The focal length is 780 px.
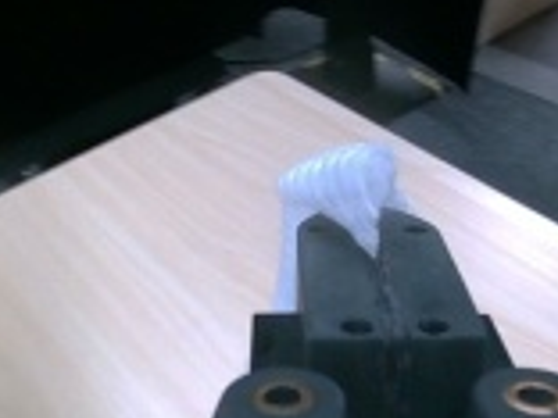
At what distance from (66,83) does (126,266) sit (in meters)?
1.026

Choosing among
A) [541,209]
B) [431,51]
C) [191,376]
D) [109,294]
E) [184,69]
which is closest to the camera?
[191,376]

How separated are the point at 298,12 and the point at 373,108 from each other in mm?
402

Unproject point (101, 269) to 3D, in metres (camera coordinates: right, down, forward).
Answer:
(-0.122, 0.042, 0.538)

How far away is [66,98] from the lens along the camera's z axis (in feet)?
4.914

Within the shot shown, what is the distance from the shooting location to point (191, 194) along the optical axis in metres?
0.592

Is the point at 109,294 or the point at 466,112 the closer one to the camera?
the point at 109,294

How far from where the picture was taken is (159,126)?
669 millimetres

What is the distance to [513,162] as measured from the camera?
1623mm

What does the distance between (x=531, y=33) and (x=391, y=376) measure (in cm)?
210.6

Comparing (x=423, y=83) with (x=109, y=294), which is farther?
(x=423, y=83)

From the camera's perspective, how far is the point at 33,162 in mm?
1659

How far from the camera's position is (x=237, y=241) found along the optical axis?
0.546 m

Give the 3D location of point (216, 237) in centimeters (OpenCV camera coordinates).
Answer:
(-4.4, 2.0, 55.1)

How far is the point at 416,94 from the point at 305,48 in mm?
300

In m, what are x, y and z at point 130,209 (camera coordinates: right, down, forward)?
(-0.111, 0.000, 0.587)

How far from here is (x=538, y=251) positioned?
1.670 ft

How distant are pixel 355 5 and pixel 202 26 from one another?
35.0 cm

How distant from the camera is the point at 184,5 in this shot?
5.181 ft

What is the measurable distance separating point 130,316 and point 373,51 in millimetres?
1440

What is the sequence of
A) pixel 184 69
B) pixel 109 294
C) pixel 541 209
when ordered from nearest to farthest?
pixel 109 294 < pixel 541 209 < pixel 184 69

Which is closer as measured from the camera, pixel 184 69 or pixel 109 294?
pixel 109 294

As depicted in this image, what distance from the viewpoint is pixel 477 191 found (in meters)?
0.564
